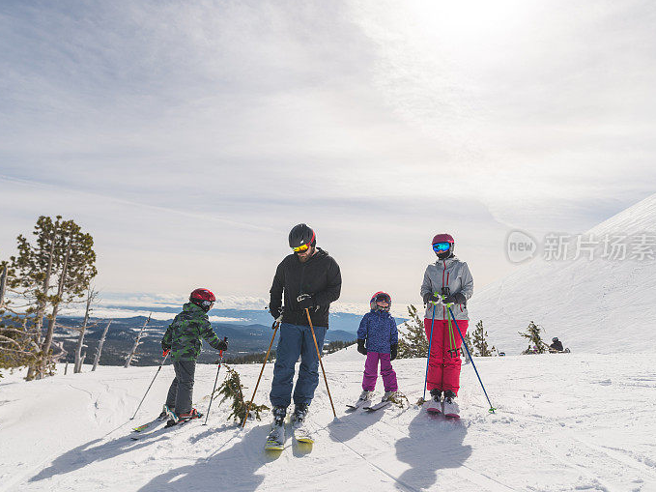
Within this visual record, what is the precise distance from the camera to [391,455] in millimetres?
4150

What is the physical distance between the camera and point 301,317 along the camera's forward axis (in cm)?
514

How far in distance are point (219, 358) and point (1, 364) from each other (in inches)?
339

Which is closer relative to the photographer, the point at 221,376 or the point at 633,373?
the point at 633,373

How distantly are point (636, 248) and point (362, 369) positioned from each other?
112 ft

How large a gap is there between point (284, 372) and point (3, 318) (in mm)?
13210

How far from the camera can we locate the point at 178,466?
4080 millimetres

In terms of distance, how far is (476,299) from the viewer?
1629 inches

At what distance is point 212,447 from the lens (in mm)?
4674

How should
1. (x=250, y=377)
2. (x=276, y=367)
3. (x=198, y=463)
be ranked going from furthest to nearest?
(x=250, y=377), (x=276, y=367), (x=198, y=463)

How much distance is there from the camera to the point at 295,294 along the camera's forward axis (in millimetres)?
5184

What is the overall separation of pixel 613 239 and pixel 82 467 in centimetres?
4609

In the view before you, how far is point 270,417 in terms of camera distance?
5.98 meters

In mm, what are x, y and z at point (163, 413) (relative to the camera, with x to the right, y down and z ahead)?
(-2636, 2695, 6331)

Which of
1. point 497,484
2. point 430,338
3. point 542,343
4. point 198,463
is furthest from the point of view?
point 542,343

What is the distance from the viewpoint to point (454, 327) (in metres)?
5.95

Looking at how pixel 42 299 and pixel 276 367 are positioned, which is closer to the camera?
pixel 276 367

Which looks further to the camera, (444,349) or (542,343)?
(542,343)

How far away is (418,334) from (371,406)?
13546 mm

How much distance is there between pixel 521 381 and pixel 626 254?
111 feet

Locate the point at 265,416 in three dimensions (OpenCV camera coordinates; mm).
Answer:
(-966, 2634, 6053)

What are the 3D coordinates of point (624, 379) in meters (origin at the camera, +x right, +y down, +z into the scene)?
(5.02, 2.26, 6.51)

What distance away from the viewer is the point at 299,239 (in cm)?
499
